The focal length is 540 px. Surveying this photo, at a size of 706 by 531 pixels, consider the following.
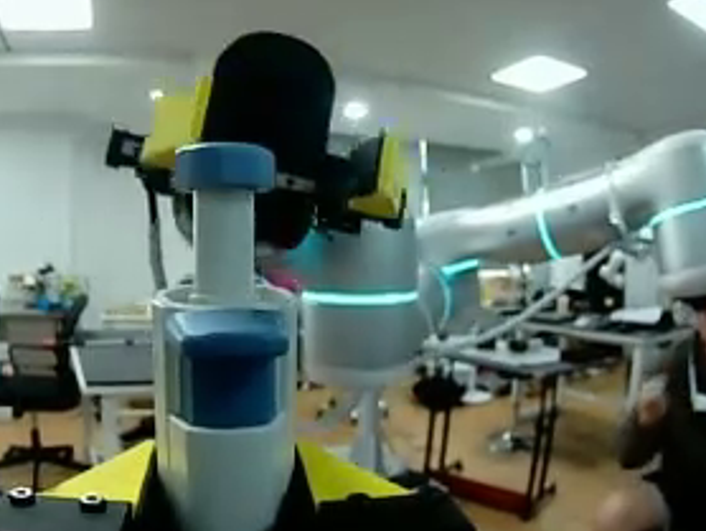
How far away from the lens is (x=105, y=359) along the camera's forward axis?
1.923 meters

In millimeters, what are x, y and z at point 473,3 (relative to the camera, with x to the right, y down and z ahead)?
(818, -1568, 3006)

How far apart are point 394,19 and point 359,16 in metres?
0.239

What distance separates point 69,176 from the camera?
4.540 m

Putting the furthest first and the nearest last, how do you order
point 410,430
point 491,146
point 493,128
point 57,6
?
point 491,146, point 493,128, point 410,430, point 57,6

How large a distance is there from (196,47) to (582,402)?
162.05 inches

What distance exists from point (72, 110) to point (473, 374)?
4.403m

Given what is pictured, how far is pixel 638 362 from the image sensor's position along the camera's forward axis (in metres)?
2.851

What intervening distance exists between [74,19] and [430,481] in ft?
10.677

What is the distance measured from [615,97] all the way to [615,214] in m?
5.072

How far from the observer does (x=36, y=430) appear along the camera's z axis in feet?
7.532

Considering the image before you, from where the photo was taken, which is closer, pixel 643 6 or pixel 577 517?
pixel 577 517

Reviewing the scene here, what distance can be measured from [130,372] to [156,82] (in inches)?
116.34

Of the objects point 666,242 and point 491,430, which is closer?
point 666,242

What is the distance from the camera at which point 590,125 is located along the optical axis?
18.985 ft

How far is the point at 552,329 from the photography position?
3398 millimetres

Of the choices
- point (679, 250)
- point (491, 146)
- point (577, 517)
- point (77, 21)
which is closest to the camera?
point (679, 250)

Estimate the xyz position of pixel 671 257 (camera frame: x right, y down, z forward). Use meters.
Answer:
(0.378, -0.004, 0.552)

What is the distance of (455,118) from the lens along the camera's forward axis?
5.473m

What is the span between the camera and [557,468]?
284.0 centimetres

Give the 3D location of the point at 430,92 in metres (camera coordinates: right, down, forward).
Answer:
(0.737, -1.505, 4.619)

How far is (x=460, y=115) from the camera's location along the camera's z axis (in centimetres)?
533.8

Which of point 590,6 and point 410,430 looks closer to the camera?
point 590,6
